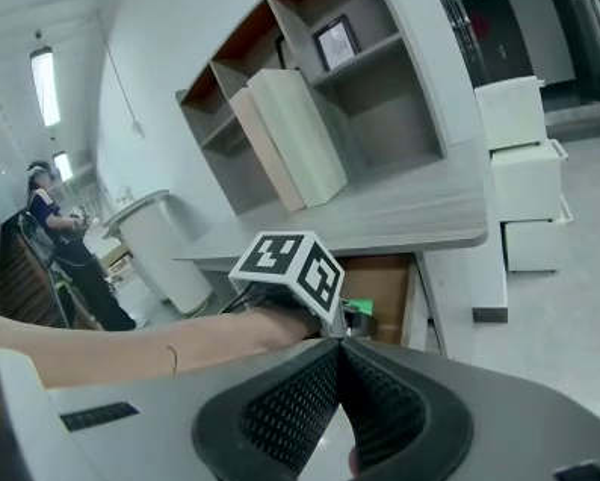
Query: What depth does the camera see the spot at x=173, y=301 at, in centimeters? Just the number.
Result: 140.8
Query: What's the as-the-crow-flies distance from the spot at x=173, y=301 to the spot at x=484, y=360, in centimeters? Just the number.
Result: 165.6
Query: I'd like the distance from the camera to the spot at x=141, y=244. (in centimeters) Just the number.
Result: 130.8
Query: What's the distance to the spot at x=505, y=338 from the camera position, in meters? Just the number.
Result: 0.607
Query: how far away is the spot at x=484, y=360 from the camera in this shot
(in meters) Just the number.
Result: 0.602
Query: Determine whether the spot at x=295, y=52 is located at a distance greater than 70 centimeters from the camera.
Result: No
